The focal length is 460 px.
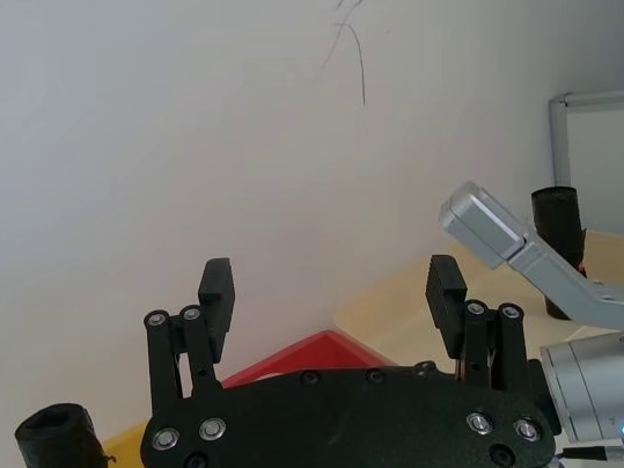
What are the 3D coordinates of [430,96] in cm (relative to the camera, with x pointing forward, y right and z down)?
(70.1, 18.3, -21.2)

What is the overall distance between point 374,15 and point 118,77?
0.351 m

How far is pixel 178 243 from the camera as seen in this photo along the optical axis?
1.767 ft

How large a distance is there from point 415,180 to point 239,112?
1.010 feet

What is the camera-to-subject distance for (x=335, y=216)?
662mm

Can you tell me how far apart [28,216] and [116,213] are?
82mm

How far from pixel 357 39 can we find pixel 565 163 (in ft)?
1.683

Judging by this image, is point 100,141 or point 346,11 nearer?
point 100,141

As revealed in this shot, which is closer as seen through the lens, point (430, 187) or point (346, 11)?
point (346, 11)

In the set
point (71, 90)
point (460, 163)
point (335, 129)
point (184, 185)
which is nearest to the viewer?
point (71, 90)

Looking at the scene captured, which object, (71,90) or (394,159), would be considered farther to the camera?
(394,159)

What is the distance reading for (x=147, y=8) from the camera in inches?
18.55

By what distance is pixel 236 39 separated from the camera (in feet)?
1.722

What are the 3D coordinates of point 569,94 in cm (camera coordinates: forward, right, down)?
(84.4, 48.3, -26.2)

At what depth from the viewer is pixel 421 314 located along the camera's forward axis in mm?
685

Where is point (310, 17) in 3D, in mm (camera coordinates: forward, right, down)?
(571, -1, -272)

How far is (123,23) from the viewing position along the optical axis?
1.512ft

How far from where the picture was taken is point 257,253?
0.598m

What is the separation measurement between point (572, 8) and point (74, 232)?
37.35 inches

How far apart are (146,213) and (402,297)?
1.210 feet

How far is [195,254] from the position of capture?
551 millimetres

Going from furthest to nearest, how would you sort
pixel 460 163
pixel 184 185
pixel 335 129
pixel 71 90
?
pixel 460 163 > pixel 335 129 > pixel 184 185 > pixel 71 90

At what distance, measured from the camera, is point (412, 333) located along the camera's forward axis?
2.199 feet
